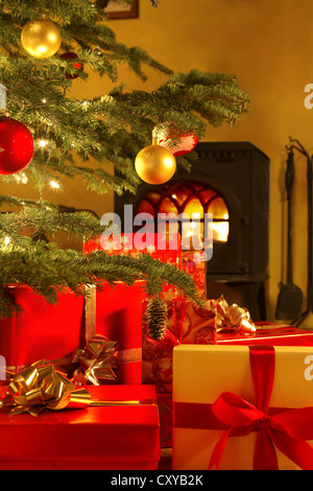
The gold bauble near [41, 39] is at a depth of 1.153 m.
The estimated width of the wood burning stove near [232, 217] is 0.600 m.
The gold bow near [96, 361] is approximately 0.074 m in width.
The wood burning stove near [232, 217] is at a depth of 2.522 m.
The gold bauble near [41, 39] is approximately 0.059 m in width.
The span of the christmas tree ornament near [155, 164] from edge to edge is 0.064 m.
